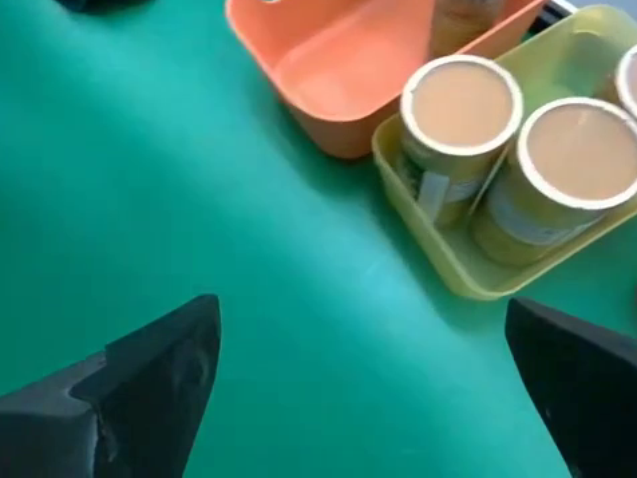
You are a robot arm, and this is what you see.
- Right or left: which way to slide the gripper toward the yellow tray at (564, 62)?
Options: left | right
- right
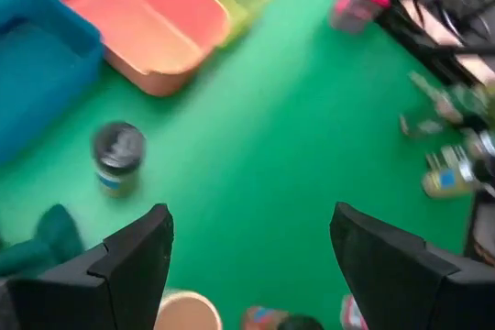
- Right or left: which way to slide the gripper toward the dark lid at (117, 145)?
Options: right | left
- left
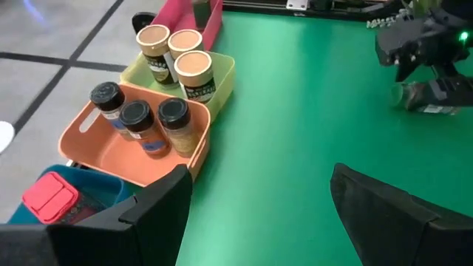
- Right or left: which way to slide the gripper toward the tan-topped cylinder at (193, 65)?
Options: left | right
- left
